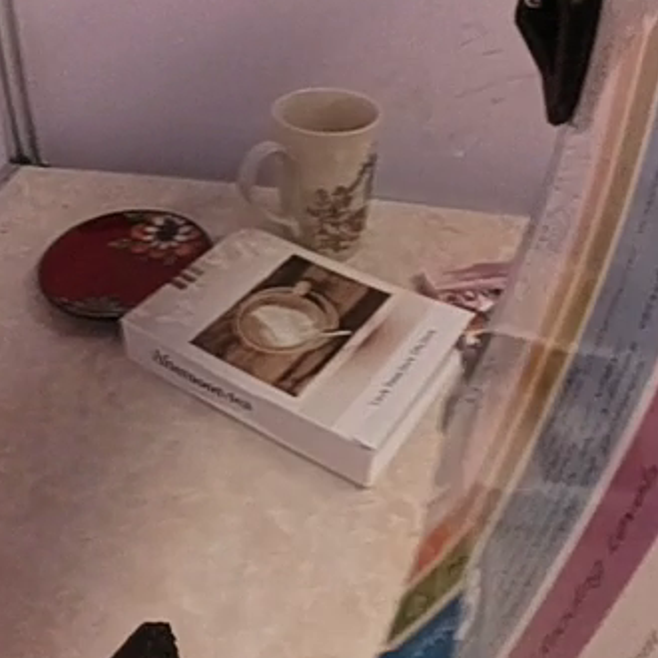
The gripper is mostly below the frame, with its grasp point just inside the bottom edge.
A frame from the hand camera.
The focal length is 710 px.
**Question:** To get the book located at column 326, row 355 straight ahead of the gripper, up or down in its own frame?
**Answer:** Down

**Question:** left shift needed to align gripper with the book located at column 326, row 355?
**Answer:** Yes

